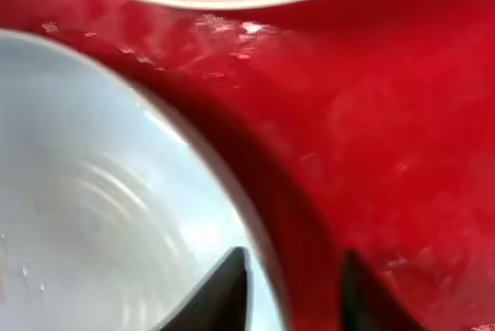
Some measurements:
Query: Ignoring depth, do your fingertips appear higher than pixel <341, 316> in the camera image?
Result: Yes.
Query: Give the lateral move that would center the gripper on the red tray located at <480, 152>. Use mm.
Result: 45 mm right.
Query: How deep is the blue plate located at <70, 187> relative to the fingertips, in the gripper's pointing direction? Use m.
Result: ~0.032 m.
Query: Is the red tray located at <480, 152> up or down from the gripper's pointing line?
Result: Up.
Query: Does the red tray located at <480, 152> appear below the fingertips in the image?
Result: No.
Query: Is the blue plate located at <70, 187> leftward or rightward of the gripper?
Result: Left.
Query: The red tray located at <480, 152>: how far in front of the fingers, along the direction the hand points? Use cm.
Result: ~0.7 cm.
